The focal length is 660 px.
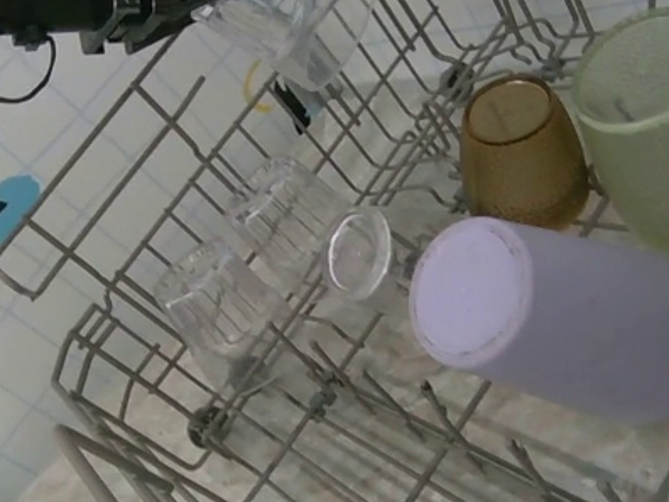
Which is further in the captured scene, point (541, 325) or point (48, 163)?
point (48, 163)

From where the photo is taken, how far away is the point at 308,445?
0.474 metres

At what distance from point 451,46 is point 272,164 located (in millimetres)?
289

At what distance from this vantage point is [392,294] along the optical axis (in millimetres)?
383

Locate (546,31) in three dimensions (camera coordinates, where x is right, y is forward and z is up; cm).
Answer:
(17.8, 59.7, 18.5)

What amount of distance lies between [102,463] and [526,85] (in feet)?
1.636

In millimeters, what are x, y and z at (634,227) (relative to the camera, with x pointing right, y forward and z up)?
(144, 335, 11)

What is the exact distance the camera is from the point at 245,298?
451mm

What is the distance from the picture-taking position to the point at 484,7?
62.8 cm

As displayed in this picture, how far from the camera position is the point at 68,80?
2.289ft

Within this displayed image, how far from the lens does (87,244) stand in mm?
734

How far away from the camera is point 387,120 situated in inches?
28.15

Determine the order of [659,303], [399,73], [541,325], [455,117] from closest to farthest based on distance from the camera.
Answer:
[541,325], [659,303], [455,117], [399,73]

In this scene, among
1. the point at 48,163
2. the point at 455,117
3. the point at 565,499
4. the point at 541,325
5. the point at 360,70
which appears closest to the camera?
the point at 541,325

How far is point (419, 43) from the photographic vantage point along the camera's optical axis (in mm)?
713

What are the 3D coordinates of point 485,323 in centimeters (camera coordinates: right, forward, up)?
(5.5, 25.0, -2.7)

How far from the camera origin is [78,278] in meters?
0.732

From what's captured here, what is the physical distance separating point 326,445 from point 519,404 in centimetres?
14.0

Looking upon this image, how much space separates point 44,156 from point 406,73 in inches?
15.89

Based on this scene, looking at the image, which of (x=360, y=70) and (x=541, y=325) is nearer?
(x=541, y=325)

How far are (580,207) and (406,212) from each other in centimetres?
20.7

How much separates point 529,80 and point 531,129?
0.120ft

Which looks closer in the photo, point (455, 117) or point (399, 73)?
point (455, 117)
